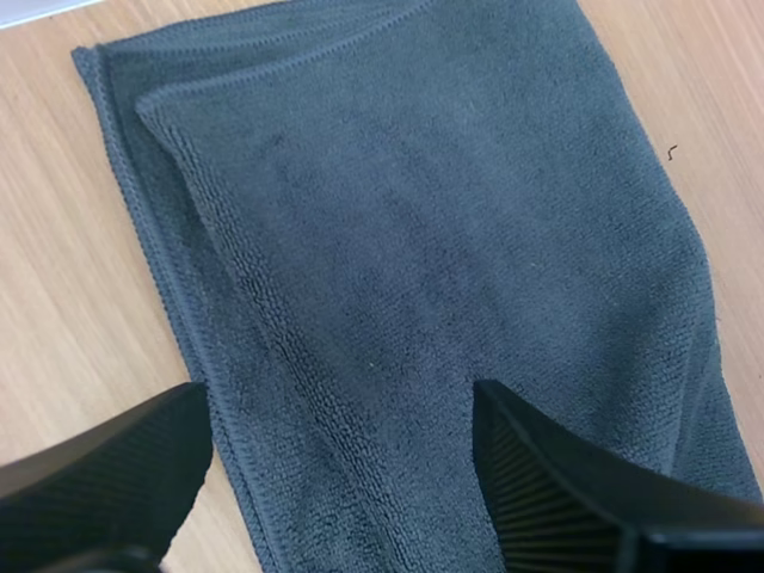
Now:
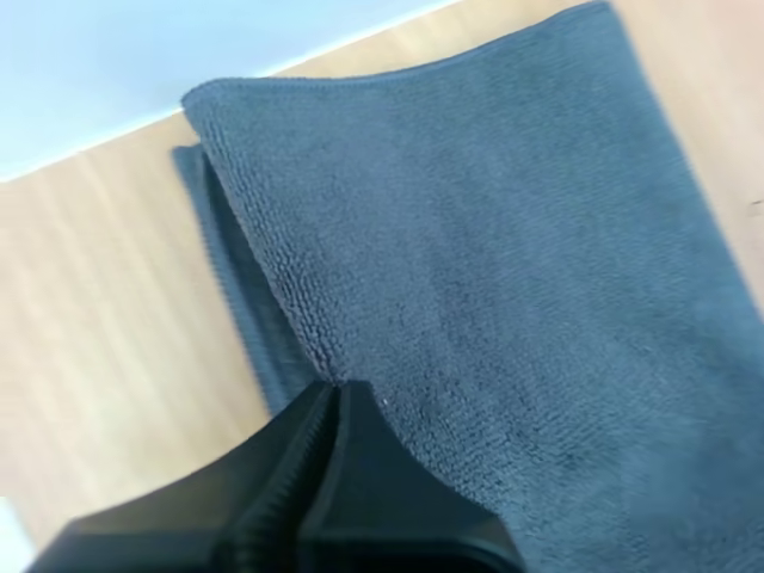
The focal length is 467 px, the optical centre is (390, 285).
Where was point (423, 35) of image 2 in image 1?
out of view
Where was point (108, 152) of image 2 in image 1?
[23, 40]
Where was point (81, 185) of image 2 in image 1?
out of view
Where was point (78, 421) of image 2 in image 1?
out of view
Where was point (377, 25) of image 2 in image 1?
out of view
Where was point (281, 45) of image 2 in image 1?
out of view
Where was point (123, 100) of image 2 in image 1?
out of view
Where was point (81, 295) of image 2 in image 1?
out of view
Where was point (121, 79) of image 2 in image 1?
out of view
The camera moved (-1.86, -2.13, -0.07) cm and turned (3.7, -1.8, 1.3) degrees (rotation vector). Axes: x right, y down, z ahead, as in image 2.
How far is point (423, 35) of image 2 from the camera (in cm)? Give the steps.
In image 1: out of view, so can't triangulate
Depth by eye ≈ 20.2 cm
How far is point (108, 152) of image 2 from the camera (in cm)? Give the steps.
In image 1: (23, 40)
Lens distortion: small
Corrected for the turn = (23, 40) rotated by (-3.7, 1.8, -1.3) degrees = (52, 90)
Parallax in y = 90 − 152 = -62 px
Pixels from centre = 90 − 285 = -195 px
Depth = (focal length × move down − pixels from centre × move ahead) ÷ parallax = (467 × (-2.13) − (-195) × (-0.07)) ÷ (-62) = (-994.71 − 13.65) ÷ (-62) = -1008.36 ÷ (-62) = 16.3 cm
